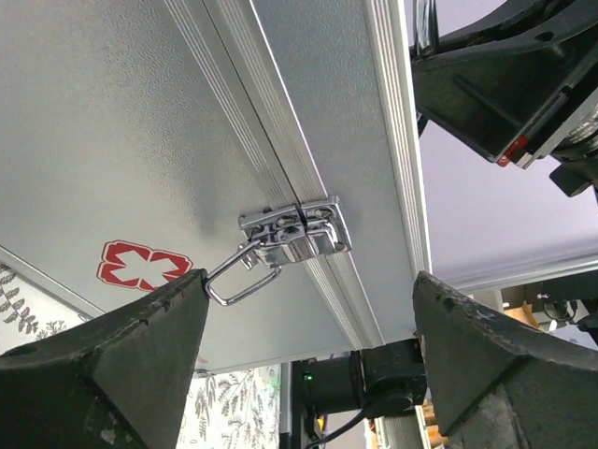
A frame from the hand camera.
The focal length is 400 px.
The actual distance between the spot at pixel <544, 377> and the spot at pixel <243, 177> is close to 98 millimetres.
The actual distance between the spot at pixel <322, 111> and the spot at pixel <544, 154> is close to 176 millimetres.
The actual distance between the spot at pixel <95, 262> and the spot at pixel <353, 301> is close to 115 millimetres.
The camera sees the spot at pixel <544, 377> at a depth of 61 millimetres.
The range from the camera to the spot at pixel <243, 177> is 131 millimetres.
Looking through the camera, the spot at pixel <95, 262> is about 164 millimetres away.
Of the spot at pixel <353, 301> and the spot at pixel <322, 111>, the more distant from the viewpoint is the spot at pixel <353, 301>.
